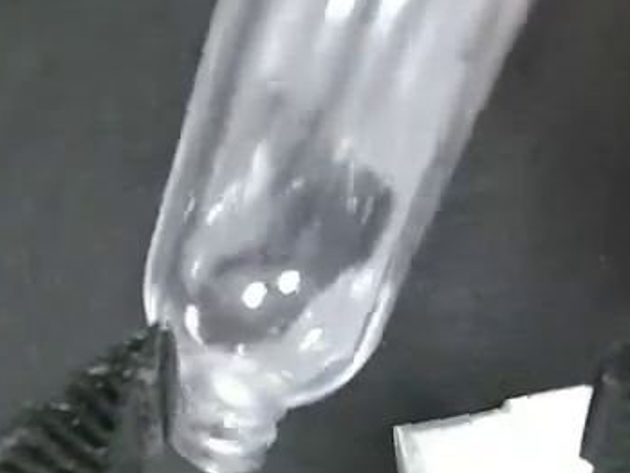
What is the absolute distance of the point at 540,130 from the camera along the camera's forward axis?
0.544 feet

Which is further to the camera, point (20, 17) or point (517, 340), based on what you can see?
point (517, 340)

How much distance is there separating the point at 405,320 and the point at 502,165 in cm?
3.7

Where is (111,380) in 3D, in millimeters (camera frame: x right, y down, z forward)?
(-29, 20, 115)

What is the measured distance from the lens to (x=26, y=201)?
154mm

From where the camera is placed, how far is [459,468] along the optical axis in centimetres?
17.5

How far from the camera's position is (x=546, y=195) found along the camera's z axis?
0.559ft

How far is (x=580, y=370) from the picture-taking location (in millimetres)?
184

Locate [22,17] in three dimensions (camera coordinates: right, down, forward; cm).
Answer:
(-5.2, -3.9, 14.3)

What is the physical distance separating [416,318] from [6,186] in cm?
8.7

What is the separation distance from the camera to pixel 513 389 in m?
0.18

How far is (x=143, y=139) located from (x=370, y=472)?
90 mm

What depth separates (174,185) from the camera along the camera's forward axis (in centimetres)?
15.5

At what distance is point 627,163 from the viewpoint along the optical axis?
171 mm

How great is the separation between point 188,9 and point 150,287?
0.05 metres

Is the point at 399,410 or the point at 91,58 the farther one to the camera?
the point at 399,410

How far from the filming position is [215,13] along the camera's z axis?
14.8cm

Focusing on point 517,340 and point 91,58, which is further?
point 517,340

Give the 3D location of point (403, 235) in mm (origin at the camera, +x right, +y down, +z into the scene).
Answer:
(17, 0, 162)

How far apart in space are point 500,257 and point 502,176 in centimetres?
1.7
